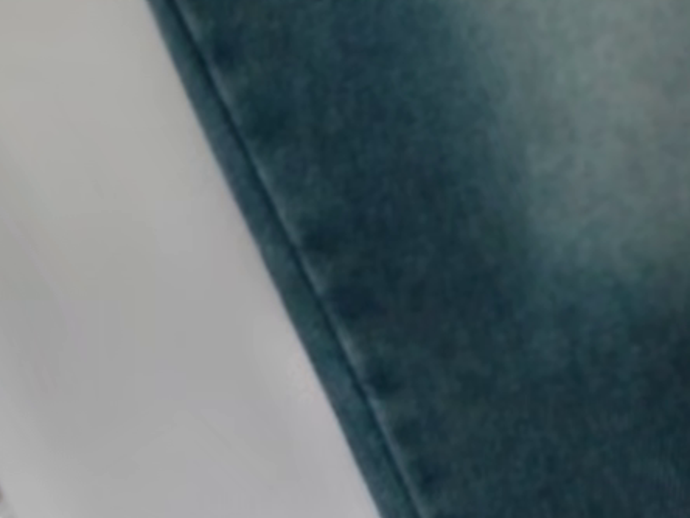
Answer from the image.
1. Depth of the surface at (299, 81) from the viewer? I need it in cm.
21.2
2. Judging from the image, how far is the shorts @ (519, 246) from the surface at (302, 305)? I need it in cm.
4.9
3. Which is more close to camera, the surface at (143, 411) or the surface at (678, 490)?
surface at (678, 490)
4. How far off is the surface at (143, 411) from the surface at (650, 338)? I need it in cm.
11.6
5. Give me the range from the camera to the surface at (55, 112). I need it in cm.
23.2
